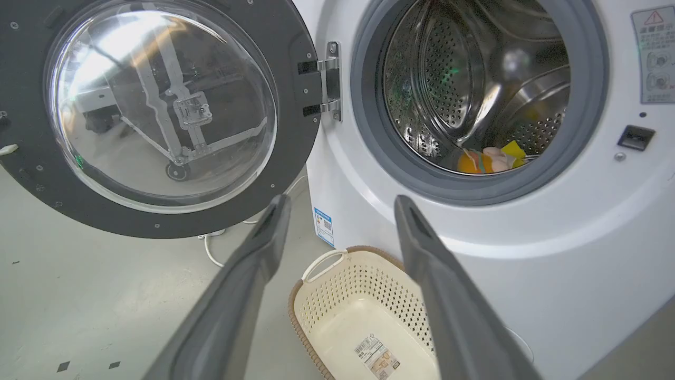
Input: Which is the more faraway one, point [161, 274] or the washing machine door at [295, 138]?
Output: Point [161, 274]
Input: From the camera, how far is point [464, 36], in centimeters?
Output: 62.1 centimeters
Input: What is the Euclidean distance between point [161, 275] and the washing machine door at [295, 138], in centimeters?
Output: 59.8 centimeters
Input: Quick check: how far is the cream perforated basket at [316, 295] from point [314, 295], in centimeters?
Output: 0.8 centimeters
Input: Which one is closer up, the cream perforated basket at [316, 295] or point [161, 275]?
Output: The cream perforated basket at [316, 295]
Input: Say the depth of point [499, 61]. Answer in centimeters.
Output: 59.6 centimeters
